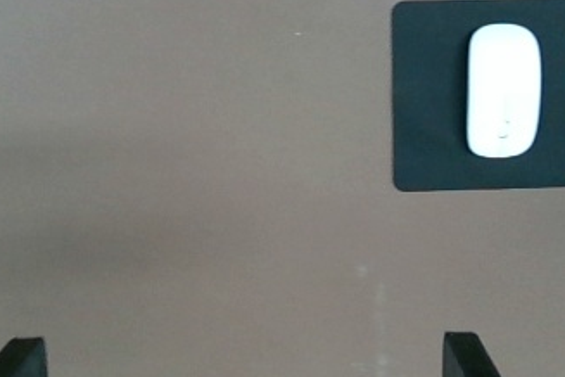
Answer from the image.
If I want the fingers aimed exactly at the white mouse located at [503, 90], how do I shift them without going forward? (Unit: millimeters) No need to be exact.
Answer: I'd say 188 mm to the right and 30 mm up.
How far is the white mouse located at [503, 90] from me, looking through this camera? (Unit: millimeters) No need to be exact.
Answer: The depth is 561 mm.
